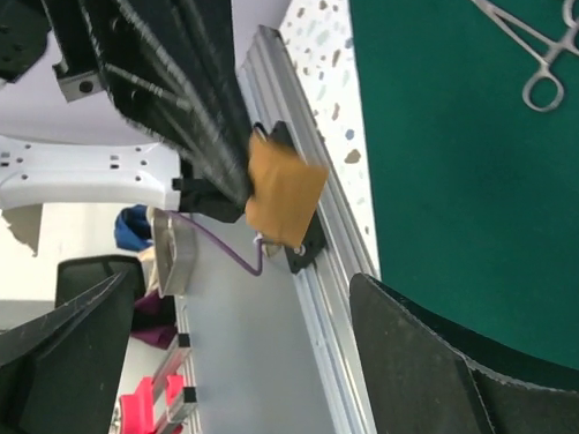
[request] In this picture, how far from the camera is the scissors located at (502, 17)?
A) 30.3 cm
B) 10.4 cm
C) 51.8 cm
D) 17.7 cm
[reply] A)
[request] L/R offset to the scissors located at (502, 17) from the tips?
A) right: 17.4 cm
B) left: 17.4 cm
[reply] A)
